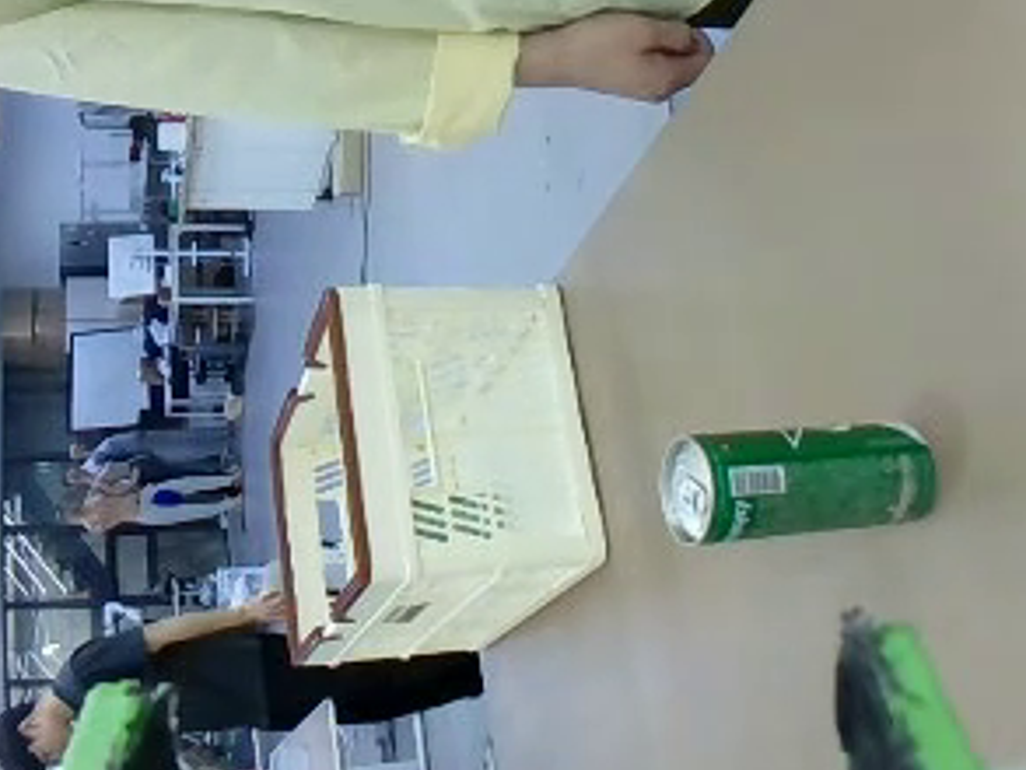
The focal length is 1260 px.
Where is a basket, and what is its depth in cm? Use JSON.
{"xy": [435, 460], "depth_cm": 98.5}
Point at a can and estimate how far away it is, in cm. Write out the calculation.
Pixel: (793, 484)
Opposite edges: (794, 430), (803, 535)
Span in the image = sqrt((803 - 794)^2 + (535 - 430)^2) = 105 px
Physical span ≈ 5.0 cm
Depth = focal length * physical span / span in the image = 1260 * 5.0 / 105 = 60.0 cm
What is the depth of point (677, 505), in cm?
59.8
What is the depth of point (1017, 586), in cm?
55.0
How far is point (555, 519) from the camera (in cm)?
100.1
